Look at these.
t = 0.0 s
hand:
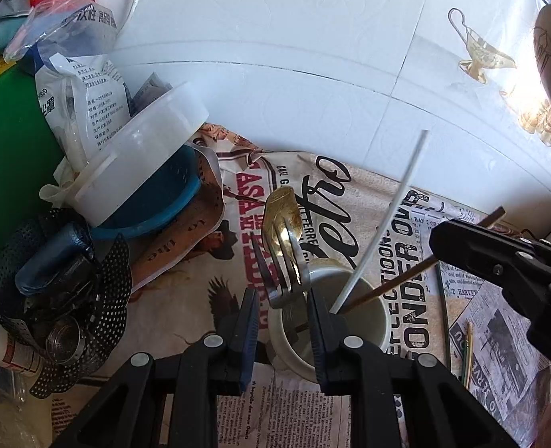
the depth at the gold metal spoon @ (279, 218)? about 5.6 inches
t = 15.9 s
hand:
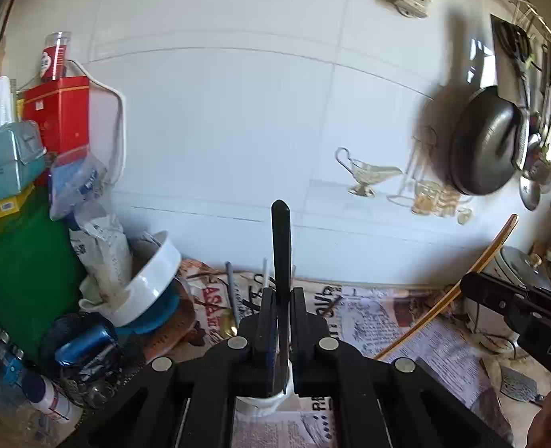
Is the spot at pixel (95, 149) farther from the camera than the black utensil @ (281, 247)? yes
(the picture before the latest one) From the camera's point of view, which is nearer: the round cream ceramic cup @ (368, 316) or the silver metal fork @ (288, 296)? the silver metal fork
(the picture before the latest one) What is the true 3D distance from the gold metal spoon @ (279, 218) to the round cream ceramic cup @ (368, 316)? about 4.1 inches
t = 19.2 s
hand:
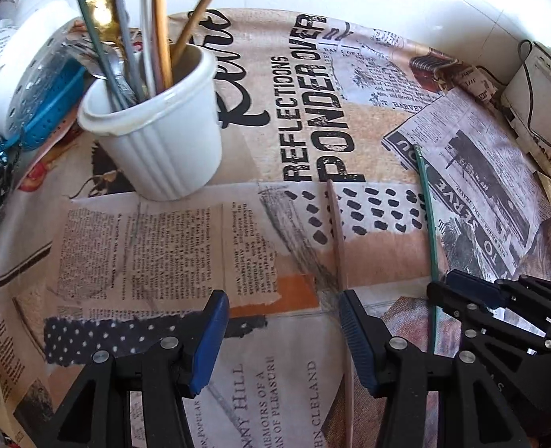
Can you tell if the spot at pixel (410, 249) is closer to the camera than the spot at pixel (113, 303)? no
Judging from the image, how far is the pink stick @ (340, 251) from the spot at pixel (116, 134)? about 6.2 inches
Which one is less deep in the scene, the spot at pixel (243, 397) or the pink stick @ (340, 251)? the spot at pixel (243, 397)
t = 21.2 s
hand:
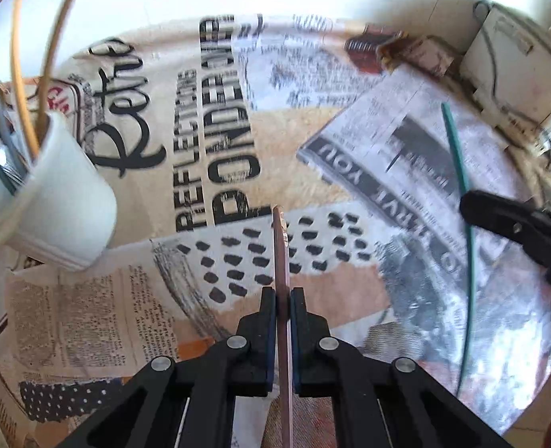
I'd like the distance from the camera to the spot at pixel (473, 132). about 9.6 inches
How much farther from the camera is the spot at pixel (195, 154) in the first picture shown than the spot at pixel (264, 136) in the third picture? 1.9 inches
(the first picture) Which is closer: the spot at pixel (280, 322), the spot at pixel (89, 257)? the spot at pixel (280, 322)
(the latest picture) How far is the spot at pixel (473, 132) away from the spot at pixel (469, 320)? about 10.2 inches
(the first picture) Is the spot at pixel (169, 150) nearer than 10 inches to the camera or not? yes
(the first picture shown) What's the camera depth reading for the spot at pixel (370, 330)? about 6.3 inches
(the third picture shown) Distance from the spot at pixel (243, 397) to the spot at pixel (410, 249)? about 6.4 inches
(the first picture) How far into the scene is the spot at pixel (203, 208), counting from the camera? about 11.2 inches
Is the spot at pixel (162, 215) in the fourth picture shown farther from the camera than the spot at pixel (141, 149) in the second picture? no
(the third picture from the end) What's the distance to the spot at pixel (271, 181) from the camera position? about 16.1 inches
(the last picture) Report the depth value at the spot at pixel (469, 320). about 5.8 inches
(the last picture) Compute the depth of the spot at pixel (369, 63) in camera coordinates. about 10.9 inches
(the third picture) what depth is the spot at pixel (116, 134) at about 3.9 inches
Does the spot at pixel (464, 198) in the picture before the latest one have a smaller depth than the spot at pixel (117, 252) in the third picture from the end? yes
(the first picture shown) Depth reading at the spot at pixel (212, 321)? about 9.0 inches
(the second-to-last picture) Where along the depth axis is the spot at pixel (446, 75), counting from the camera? about 12.4 inches
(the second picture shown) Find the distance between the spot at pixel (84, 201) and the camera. about 10.1 inches
